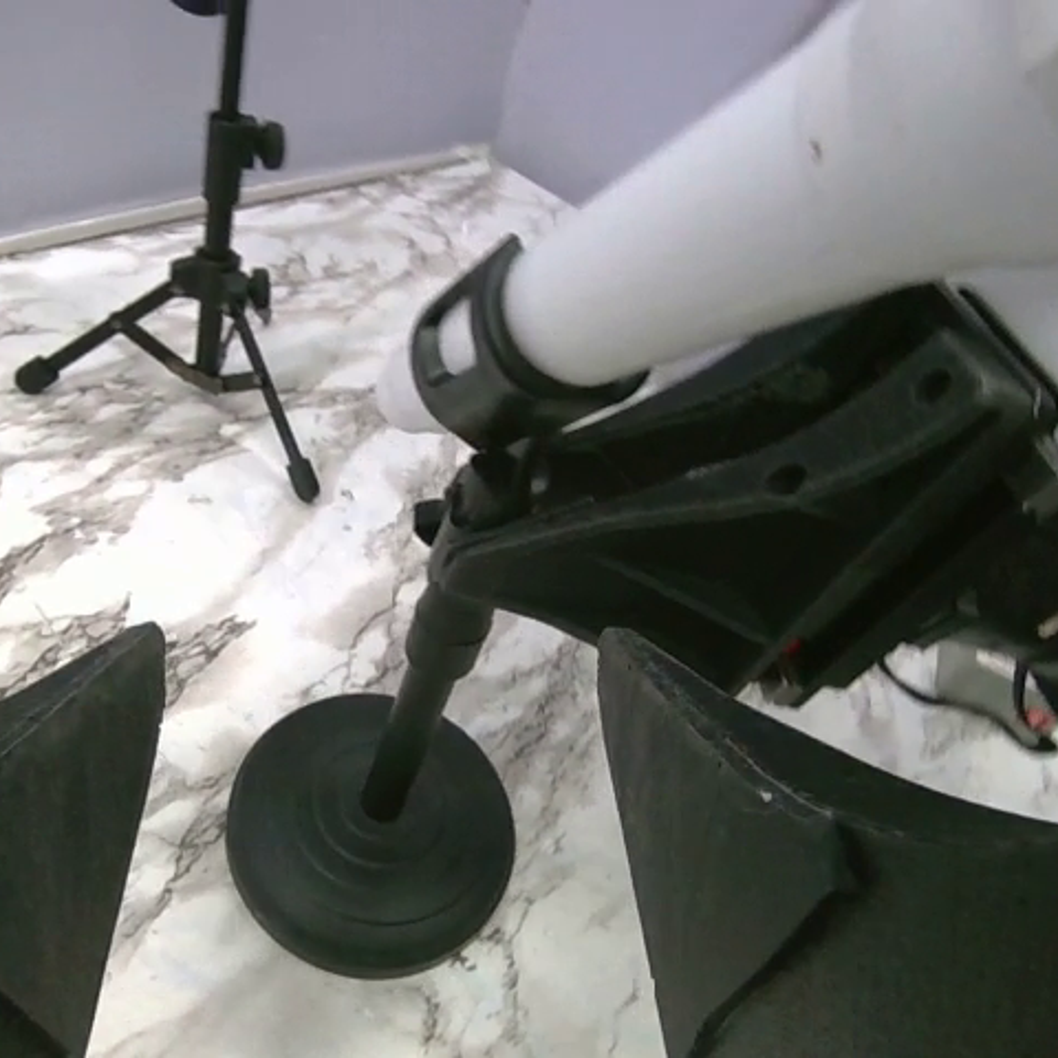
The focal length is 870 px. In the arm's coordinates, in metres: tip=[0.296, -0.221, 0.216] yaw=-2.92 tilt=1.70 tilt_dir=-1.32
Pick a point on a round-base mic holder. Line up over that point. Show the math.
Round-base mic holder: pixel (364, 898)
Where the gripper would land: (266, 1034)
Offset right in the picture ≈ 0.029 m
Offset up in the picture ≈ 0.043 m
Picture right, in the arm's axes = (cos(yaw), sin(yaw)) = (cos(-2.92), sin(-2.92)) = (-0.976, -0.220)
Picture up, in the arm's axes = (-sin(yaw), cos(yaw)) = (0.220, -0.976)
Move = offset right × picture right + offset up × picture up = 0.029 × (-0.976, -0.220) + 0.043 × (0.220, -0.976) = (-0.019, -0.048) m
New position = tip + move = (0.296, -0.221) + (-0.019, -0.048) = (0.277, -0.269) m
Length of the move = √((-0.019)² + (-0.048)²) = 0.052 m
Already lined up (within 0.02 m)? 0.052 ≥ 0.02, so no
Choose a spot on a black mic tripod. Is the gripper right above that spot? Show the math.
Black mic tripod: pixel (208, 276)
Where the gripper would land: (266, 1034)
Offset right in the picture ≈ -0.078 m
Offset up in the picture ≈ 0.314 m
Picture right, in the arm's axes = (cos(yaw), sin(yaw)) = (cos(-2.92), sin(-2.92)) = (-0.976, -0.220)
Picture up, in the arm's axes = (-sin(yaw), cos(yaw)) = (0.220, -0.976)
Move = offset right × picture right + offset up × picture up = -0.078 × (-0.976, -0.220) + 0.314 × (0.220, -0.976) = (0.145, -0.289) m
New position = tip + move = (0.296, -0.221) + (0.145, -0.289) = (0.441, -0.510) m
Length of the move = √(0.145² + (-0.289)²) = 0.323 m
Lined up (within 0.02 m)? 0.323 ≥ 0.02, so no
